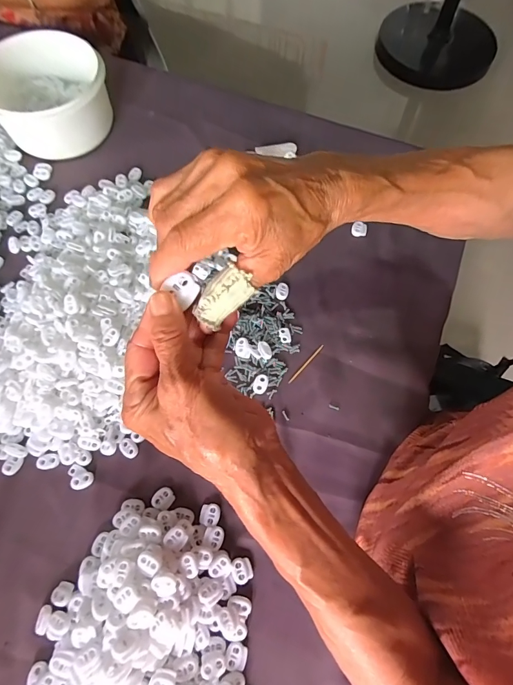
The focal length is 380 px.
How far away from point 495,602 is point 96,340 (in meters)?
0.40

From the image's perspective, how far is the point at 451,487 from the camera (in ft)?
0.92

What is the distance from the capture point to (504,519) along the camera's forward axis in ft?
0.81

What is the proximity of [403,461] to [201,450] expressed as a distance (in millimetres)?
253

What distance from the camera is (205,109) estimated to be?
597 mm

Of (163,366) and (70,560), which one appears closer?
(163,366)

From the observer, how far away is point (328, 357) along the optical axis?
43.8cm

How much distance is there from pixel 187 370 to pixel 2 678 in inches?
13.87

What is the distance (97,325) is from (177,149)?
1.033 ft

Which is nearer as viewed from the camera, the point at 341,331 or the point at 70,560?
the point at 70,560

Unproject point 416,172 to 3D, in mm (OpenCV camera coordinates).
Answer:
(108, -113, 260)

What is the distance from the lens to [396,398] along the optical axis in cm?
41.8

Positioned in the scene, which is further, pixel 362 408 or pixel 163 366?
pixel 362 408

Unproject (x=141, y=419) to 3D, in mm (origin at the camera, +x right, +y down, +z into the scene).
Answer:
(-64, 44, 209)

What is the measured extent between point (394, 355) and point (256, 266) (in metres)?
0.28

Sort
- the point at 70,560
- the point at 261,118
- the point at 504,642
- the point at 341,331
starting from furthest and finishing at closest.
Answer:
the point at 261,118 > the point at 341,331 > the point at 70,560 > the point at 504,642

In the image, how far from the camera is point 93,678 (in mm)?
293

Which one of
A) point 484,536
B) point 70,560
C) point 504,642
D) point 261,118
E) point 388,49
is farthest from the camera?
point 388,49

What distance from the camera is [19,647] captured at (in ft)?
1.07

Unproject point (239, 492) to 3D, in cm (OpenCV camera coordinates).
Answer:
(-0.9, 8.1, 19.8)

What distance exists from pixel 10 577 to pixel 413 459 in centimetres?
40.6

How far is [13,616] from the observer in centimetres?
33.6

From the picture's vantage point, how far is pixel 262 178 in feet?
0.63
